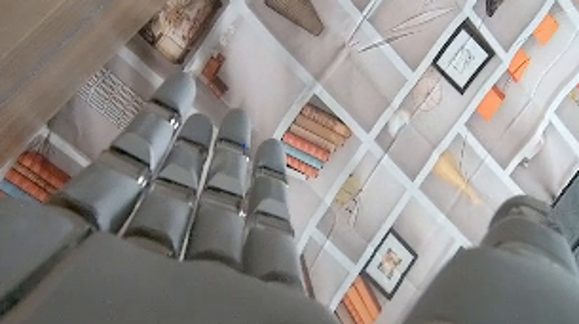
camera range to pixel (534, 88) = 94.4 centimeters
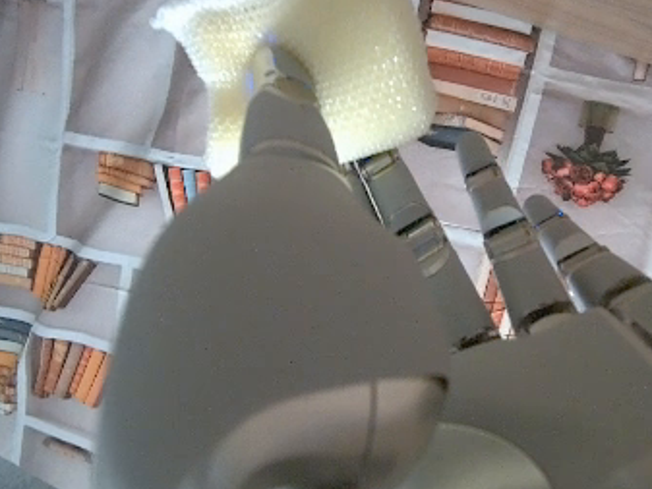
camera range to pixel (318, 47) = 12.2 centimeters
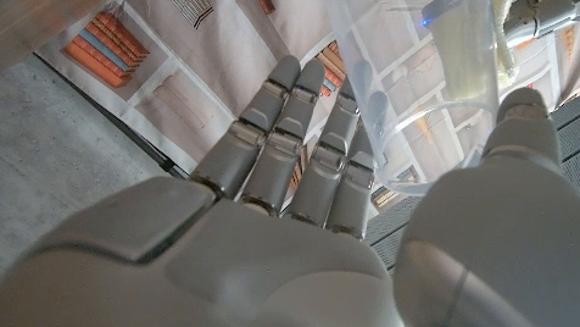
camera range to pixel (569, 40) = 65.9 centimeters
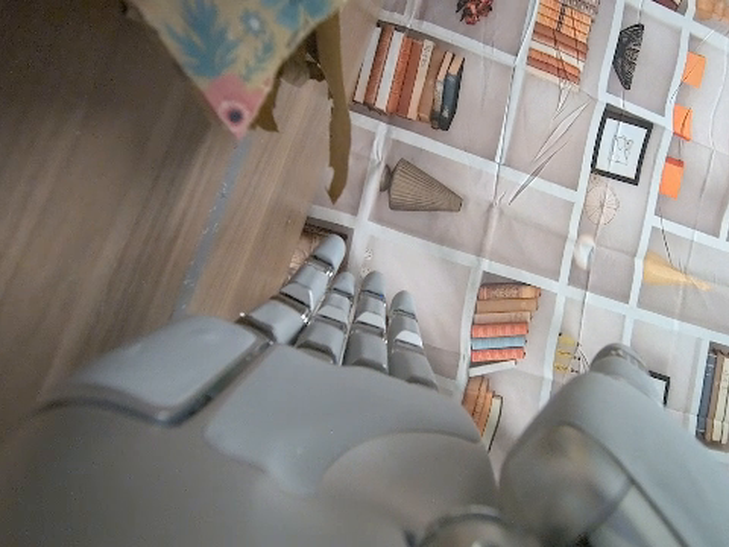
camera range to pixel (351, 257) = 52.6 centimeters
